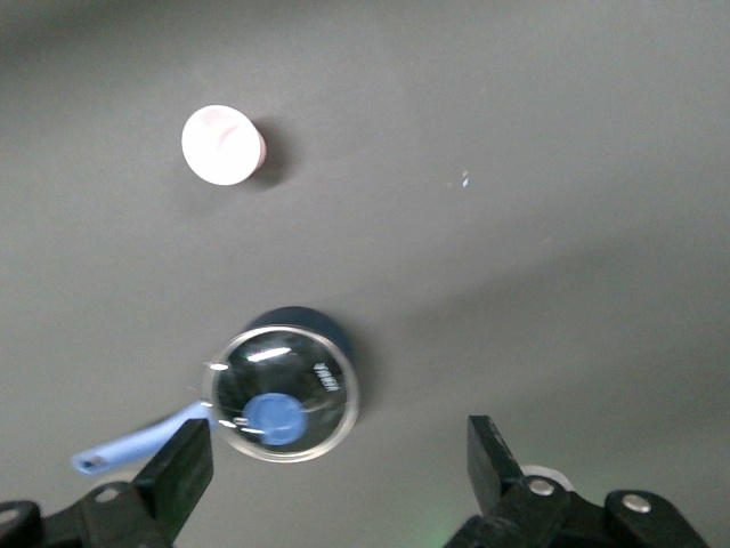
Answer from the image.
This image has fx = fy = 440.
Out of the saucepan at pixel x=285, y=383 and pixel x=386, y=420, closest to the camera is the saucepan at pixel x=285, y=383.
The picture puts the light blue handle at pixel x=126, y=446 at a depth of 0.530 m.
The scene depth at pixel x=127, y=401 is 0.595 m.
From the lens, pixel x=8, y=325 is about 0.567 m away.
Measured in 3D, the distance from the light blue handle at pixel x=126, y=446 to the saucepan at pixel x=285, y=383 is 0.220 m.
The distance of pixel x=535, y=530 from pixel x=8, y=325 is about 0.692 m.
